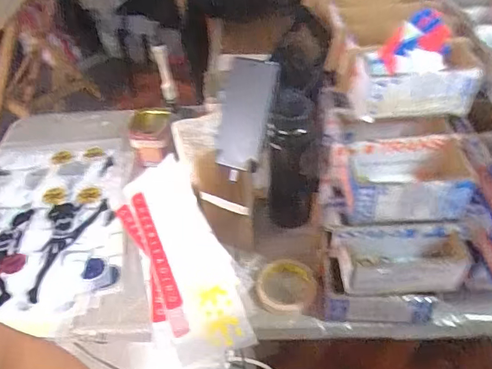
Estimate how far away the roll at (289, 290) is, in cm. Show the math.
Edge pixels: (254, 286), (317, 286)
Actual span ≈ 10.3 cm
Span in pixels = 317 - 254 = 63 px
Focal length ≈ 430 px
Depth = focal length × actual span / span in pixels = 430 × 10.3 / 63 = 70.3 cm
